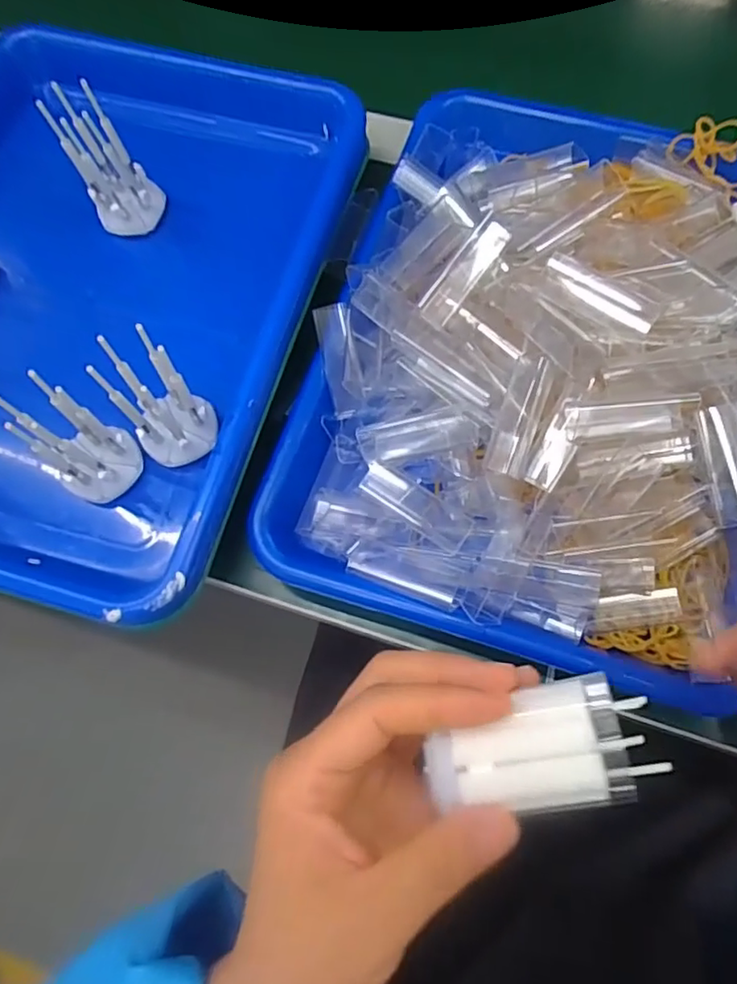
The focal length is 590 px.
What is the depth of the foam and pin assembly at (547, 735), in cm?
18.8
